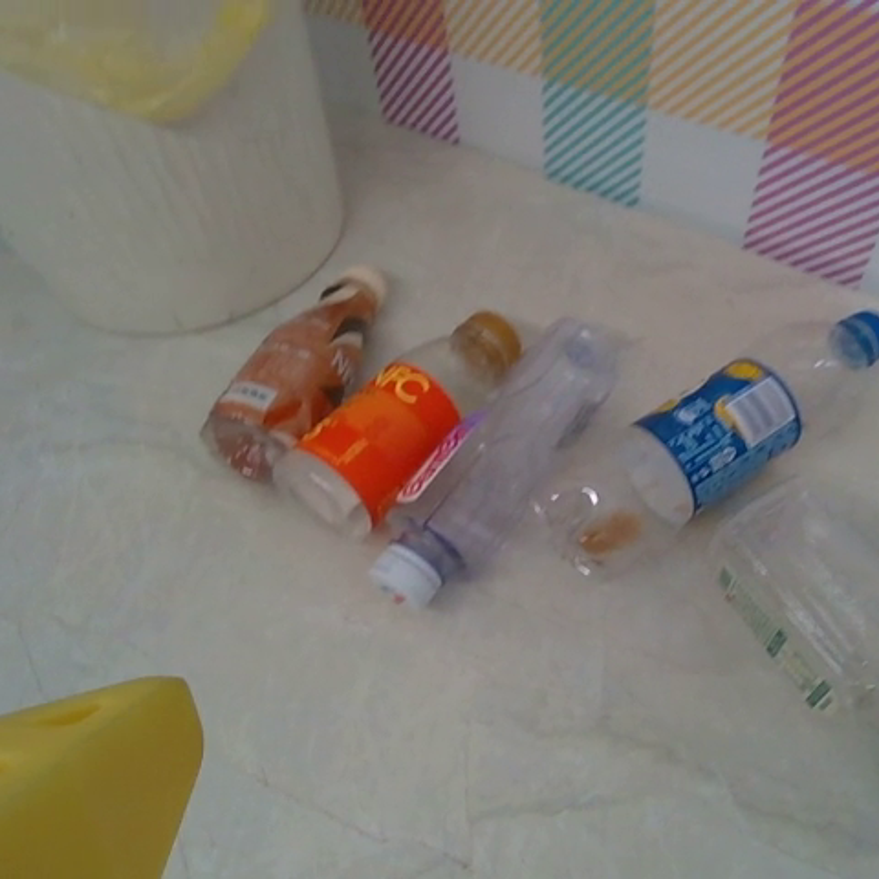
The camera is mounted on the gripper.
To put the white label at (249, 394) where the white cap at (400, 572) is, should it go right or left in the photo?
right
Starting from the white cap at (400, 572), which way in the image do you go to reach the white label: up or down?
up
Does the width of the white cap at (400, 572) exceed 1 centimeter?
yes
